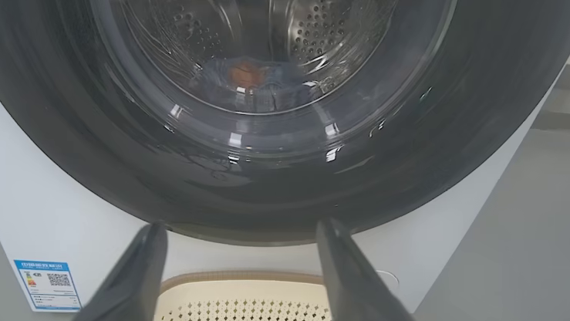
viewer distance to the point at 340,182 (centimetres): 37
the point at 437,257 distance from lens (centimetres): 50
depth at the point at 96,26 (centimetres): 29
